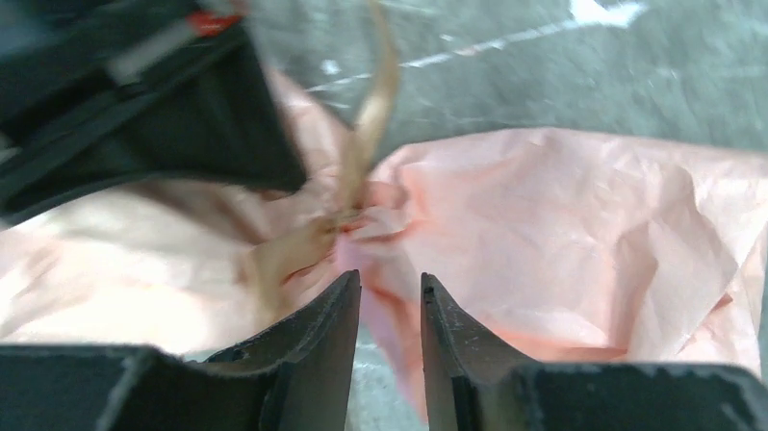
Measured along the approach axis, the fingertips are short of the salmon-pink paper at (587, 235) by 1.0 inches.
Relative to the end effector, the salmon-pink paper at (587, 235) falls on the right.
